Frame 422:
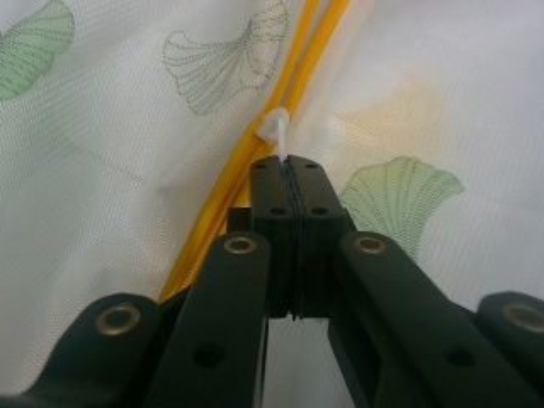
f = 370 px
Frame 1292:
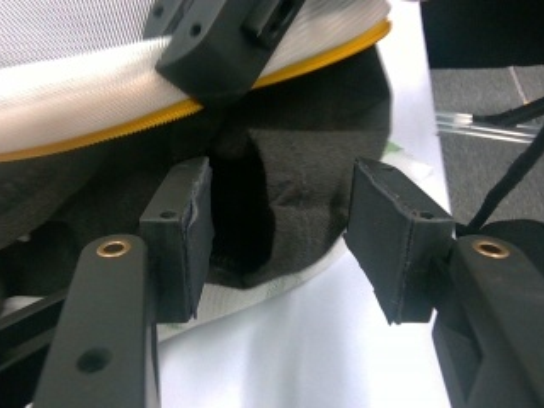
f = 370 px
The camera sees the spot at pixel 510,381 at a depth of 4.9 cm.
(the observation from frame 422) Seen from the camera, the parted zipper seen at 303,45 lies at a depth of 14.9 cm.
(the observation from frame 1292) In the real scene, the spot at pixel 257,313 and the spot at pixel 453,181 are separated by 106.9 cm, point to point.
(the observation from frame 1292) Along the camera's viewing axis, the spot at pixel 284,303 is 16.0 cm out.
